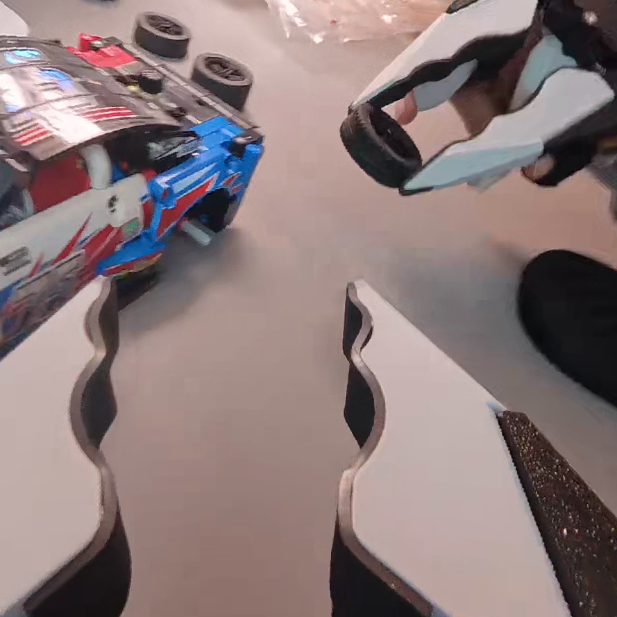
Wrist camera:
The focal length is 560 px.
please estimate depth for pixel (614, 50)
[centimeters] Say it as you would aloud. twenty-nine centimetres
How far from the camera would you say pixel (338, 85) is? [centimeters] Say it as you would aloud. fifty-one centimetres
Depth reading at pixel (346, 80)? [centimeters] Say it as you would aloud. fifty-three centimetres
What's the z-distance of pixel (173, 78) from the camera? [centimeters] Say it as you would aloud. thirty centimetres
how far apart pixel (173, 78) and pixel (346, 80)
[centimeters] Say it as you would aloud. twenty-six centimetres
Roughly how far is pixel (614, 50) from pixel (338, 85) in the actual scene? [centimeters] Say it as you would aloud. twenty-seven centimetres
